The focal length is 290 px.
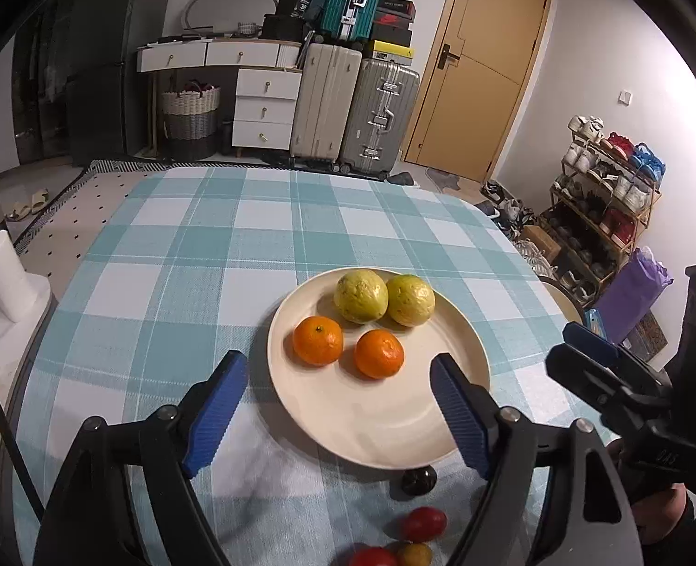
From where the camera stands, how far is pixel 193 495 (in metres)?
0.04

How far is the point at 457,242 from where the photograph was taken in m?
0.44

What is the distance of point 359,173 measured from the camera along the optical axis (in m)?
1.66

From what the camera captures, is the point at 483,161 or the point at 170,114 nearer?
the point at 170,114

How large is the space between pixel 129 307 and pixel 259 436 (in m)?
0.17

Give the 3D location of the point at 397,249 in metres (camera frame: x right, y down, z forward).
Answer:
(0.067, -0.045, 0.382)

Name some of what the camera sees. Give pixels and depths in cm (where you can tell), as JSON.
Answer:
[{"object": "cream plate", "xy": [393, 424], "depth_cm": 20.3}, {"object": "white paper roll", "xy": [1, 278]}]

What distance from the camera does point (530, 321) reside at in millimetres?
344

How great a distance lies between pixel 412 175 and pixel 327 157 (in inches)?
29.26

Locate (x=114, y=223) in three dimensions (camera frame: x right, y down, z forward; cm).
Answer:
(-31.6, -8.0, 28.4)

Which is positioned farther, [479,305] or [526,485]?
[479,305]

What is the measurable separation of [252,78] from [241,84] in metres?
0.07

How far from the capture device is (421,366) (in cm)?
24.9

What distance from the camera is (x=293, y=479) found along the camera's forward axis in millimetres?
159

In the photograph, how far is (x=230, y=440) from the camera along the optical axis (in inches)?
6.59

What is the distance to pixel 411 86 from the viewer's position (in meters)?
1.30

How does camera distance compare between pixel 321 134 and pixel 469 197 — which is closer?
pixel 321 134

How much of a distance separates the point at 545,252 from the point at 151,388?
176.5 centimetres
